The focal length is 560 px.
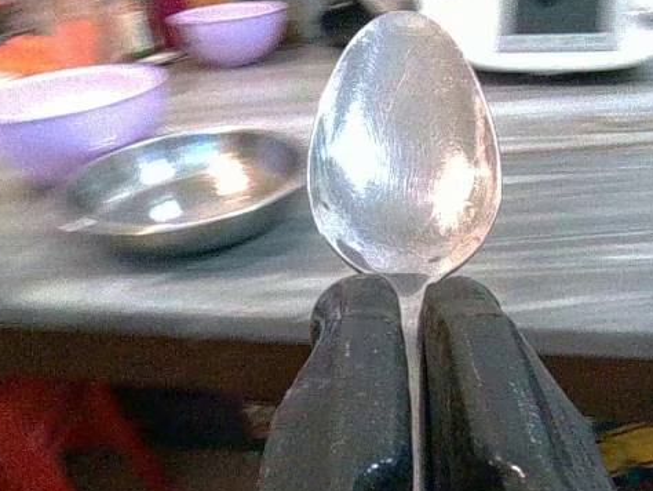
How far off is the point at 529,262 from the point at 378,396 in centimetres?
24.3

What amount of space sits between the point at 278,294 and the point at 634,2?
476 millimetres

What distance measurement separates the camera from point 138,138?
1.329 feet

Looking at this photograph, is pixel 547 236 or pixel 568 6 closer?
pixel 547 236

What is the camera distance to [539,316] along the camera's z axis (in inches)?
9.75

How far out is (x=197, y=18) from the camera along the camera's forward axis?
778 mm

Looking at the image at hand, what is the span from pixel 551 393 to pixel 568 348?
0.193m

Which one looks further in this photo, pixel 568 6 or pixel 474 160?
pixel 568 6

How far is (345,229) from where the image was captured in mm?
120

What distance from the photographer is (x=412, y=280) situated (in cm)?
11.1

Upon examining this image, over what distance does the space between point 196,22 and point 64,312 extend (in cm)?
51.1

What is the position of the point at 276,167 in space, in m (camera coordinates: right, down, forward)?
(-0.033, -0.051, 0.374)

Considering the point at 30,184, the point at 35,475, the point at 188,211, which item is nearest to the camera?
the point at 188,211

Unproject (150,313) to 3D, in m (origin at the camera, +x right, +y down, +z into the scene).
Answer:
(-0.087, 0.034, 0.282)

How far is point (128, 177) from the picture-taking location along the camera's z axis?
0.383 m

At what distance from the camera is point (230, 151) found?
395 mm

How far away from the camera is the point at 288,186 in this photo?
1.040 feet

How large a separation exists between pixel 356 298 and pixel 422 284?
27 millimetres

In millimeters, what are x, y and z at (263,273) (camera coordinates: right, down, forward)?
(-33, 15, 299)

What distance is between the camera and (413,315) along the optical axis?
99 mm

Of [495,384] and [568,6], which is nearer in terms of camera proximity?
[495,384]

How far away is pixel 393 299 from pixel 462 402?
0.091 ft

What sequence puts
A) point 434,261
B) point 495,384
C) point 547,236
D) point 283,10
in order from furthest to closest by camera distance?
1. point 283,10
2. point 547,236
3. point 434,261
4. point 495,384
